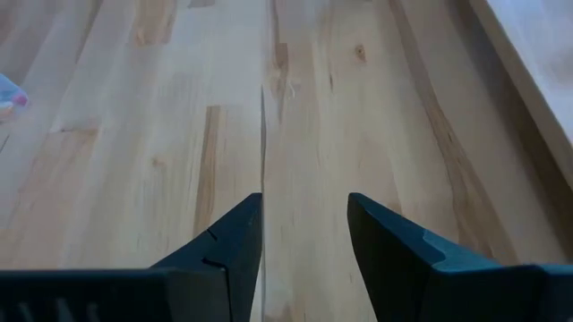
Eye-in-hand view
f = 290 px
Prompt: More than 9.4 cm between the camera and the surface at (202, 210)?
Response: yes

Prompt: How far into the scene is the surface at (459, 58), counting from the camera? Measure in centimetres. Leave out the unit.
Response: 23.0

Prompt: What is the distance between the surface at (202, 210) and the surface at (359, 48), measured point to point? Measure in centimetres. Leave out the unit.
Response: 18.0

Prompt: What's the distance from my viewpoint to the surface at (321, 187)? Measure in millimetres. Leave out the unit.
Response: 189

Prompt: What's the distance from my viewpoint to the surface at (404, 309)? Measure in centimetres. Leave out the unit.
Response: 6.8

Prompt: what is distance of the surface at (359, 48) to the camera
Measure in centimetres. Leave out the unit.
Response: 24.5

